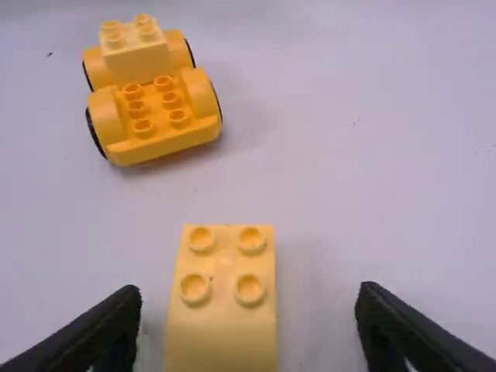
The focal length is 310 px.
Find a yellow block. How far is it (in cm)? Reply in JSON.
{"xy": [221, 327], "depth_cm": 8.4}
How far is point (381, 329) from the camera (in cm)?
7.9
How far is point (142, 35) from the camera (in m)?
0.153
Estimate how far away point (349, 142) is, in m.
0.159
